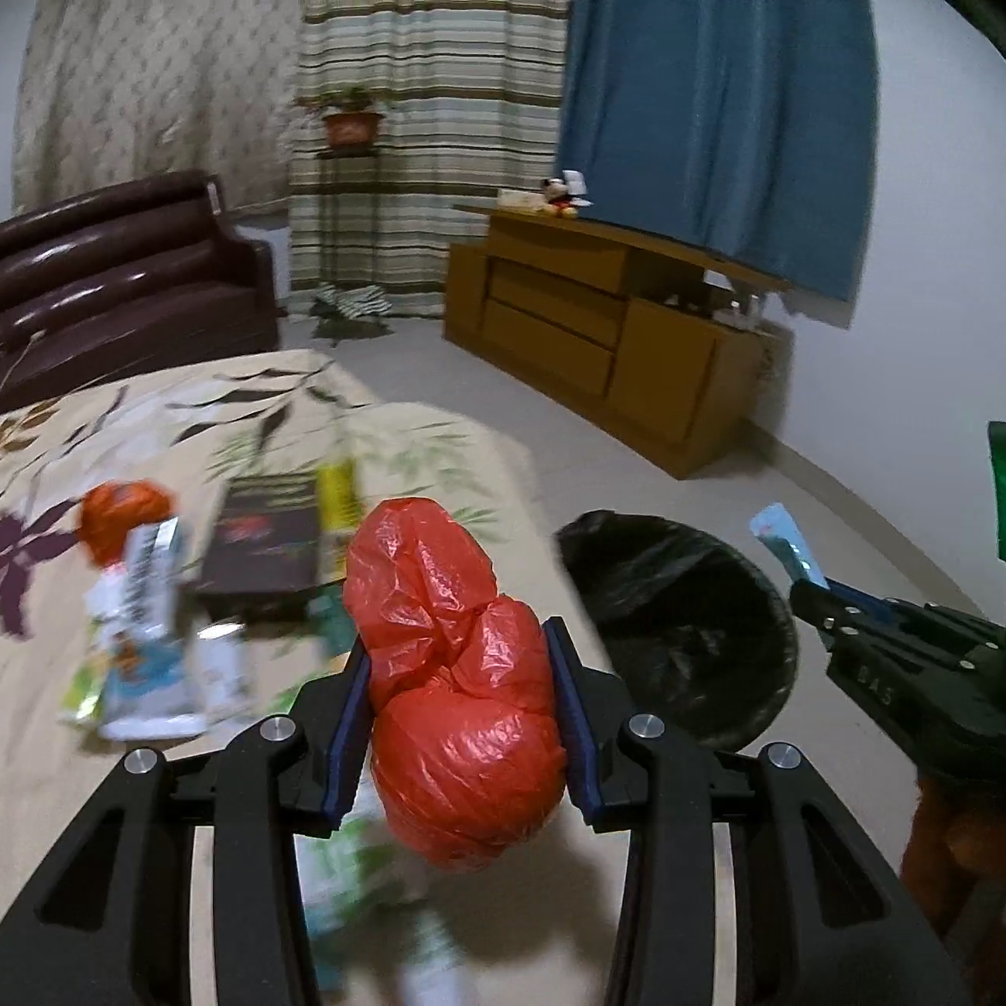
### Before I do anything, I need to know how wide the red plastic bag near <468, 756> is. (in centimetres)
3.8

